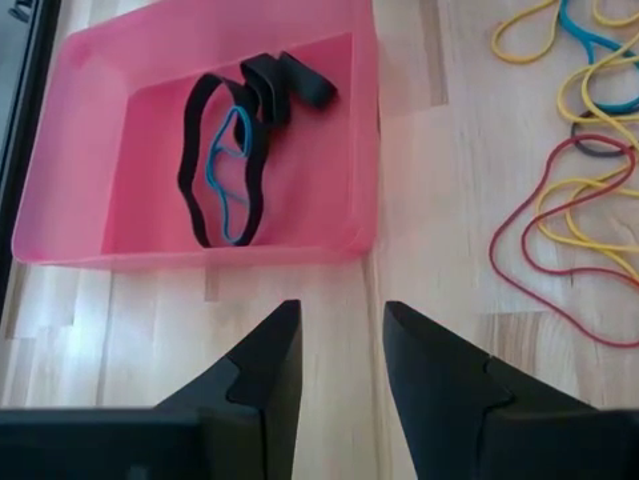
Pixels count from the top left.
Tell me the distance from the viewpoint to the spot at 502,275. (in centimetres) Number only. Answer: 23.0
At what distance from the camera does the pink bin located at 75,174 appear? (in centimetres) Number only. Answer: 33.7
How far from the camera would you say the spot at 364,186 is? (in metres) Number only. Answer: 0.227
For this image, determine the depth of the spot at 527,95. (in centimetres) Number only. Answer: 24.9
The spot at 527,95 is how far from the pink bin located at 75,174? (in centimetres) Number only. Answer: 32.8
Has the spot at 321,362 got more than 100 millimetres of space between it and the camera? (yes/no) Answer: Yes
